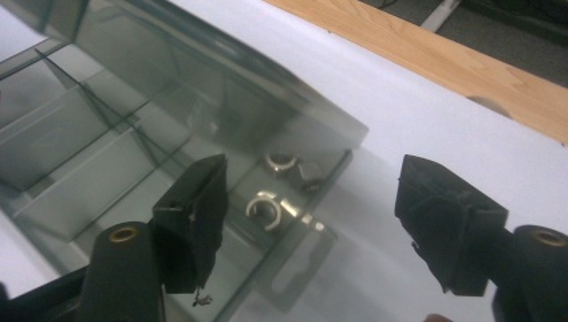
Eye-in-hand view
Please report the distance between the lens and the box @ (101, 126).
About 0.195 metres from the camera.
What is the Euclidean distance between the box @ (101, 126) and the spot at pixel (47, 87)?
approx 0.048 metres
How far away does the spot at pixel (314, 158) sit from the point where this was shot?
Its depth is about 0.195 metres.
Would you say the spot at pixel (47, 87) sits under 0.1 metres away from the camera? Reply YES or NO.
NO
Could you check which is nearer to the camera, the spot at pixel (552, 59) or the spot at pixel (261, 305)?
Closer: the spot at pixel (261, 305)
How far away does the spot at pixel (508, 14) sit from the point where this was shot?
Maybe 1.362 metres.
